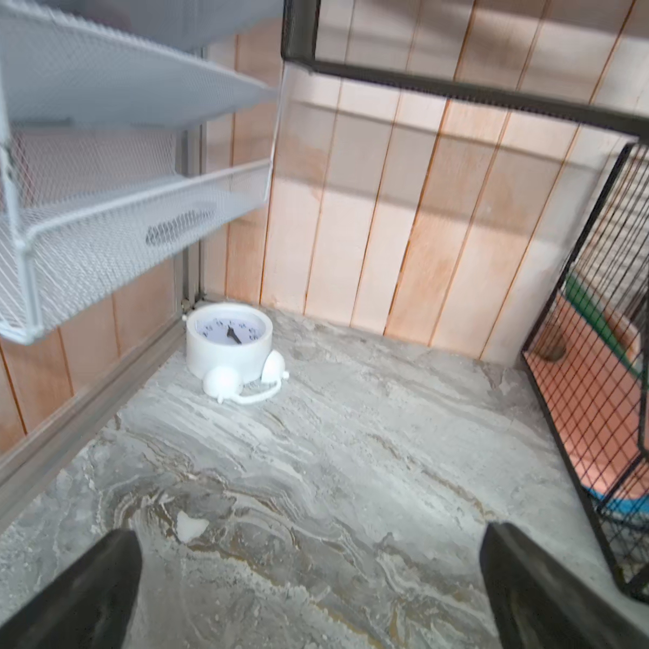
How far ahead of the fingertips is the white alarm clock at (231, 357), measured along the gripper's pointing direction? 23.1 centimeters
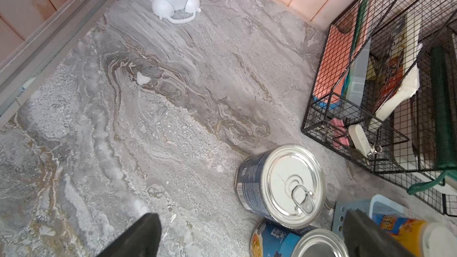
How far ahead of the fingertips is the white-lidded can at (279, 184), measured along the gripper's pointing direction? 9.8 centimeters
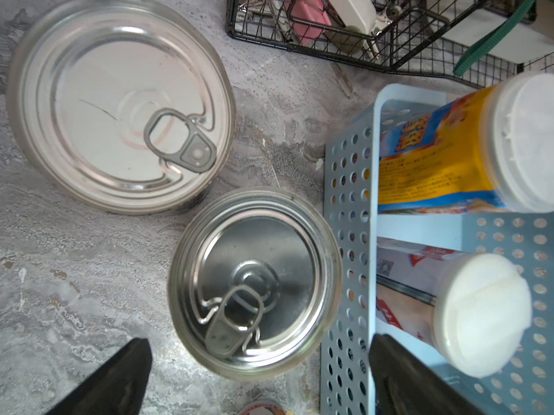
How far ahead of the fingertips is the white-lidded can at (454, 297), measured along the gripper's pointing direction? 3.0 centimeters
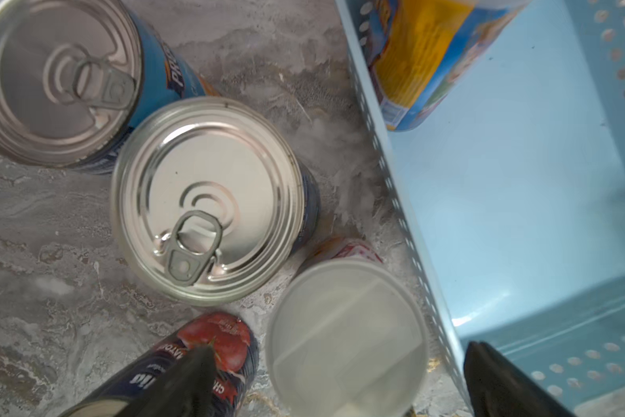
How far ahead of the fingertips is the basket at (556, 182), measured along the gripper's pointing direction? 14.4 centimeters
